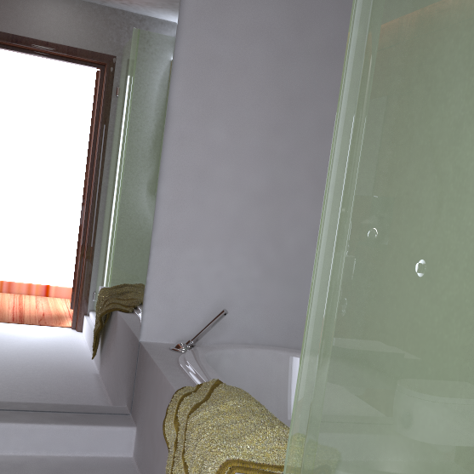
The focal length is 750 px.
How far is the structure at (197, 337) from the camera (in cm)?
316.2
